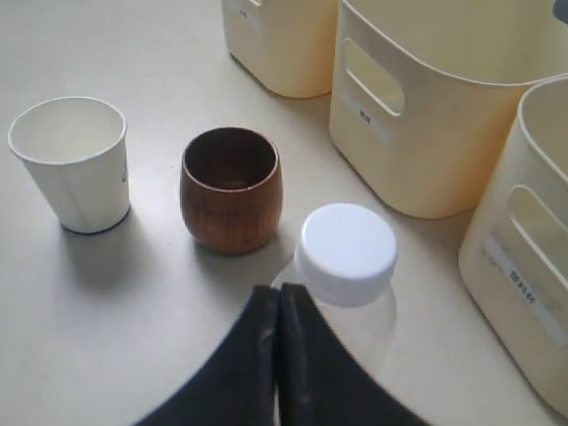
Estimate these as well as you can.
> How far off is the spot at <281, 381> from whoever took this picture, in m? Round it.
Looking through the camera, the spot at <281, 381> is about 0.10 m away.
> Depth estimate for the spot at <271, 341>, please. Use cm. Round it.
The depth of the spot at <271, 341> is 9 cm.
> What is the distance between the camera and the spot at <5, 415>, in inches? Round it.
From where the picture was taken, the spot at <5, 415> is about 11 in away.
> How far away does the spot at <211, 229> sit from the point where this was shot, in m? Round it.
The z-distance from the camera to the spot at <211, 229> is 0.33 m.
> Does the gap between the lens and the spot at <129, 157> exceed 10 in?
yes
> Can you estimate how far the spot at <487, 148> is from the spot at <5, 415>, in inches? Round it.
The spot at <487, 148> lies at a distance from the spot at <5, 415> of about 13 in.
